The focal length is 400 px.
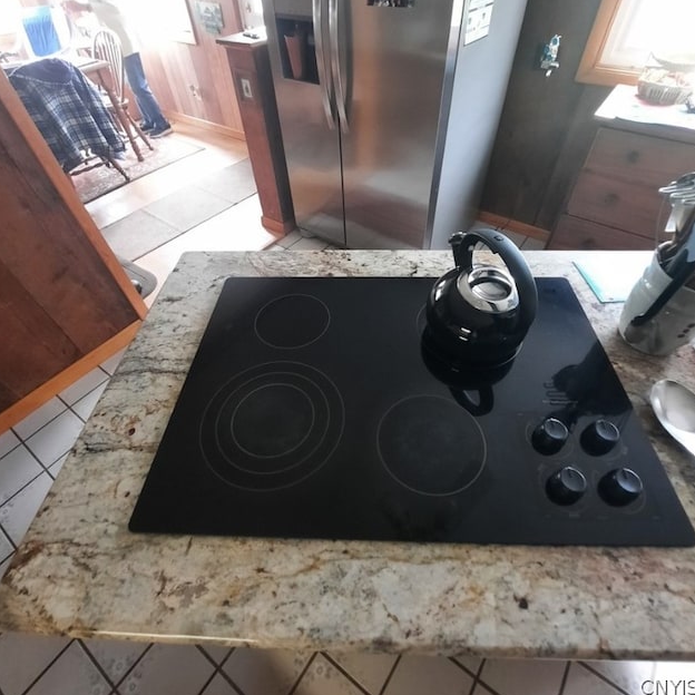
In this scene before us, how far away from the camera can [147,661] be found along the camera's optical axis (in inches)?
43.8

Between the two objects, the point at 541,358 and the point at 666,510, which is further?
the point at 541,358

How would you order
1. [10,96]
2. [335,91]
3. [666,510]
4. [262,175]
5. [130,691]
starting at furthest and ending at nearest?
[262,175], [335,91], [10,96], [130,691], [666,510]

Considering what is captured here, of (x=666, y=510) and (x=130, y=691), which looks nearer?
(x=666, y=510)

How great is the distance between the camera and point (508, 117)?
2.08m

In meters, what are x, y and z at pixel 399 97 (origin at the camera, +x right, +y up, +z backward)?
(0.20, 0.97, -1.56)

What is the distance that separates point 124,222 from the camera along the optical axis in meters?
2.77

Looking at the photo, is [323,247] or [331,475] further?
[323,247]

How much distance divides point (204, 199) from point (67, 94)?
37.6 inches

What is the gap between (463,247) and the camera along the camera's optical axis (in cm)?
69

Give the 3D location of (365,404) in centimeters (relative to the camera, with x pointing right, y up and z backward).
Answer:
(3, -9, -64)

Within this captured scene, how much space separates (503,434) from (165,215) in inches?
113

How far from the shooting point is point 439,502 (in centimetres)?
53

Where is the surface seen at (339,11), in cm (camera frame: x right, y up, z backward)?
(-3, 123, -146)

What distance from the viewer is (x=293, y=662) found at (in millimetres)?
1097

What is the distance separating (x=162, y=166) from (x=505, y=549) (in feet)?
12.5

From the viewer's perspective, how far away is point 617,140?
1.53m

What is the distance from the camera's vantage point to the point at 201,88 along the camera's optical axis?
3.73m

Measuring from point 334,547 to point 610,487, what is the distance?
0.37m

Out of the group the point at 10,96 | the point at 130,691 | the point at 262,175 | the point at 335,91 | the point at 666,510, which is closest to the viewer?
the point at 666,510

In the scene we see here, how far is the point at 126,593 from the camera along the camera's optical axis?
1.58 feet

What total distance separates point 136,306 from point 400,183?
1.36 meters

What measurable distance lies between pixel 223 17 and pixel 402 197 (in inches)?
99.6
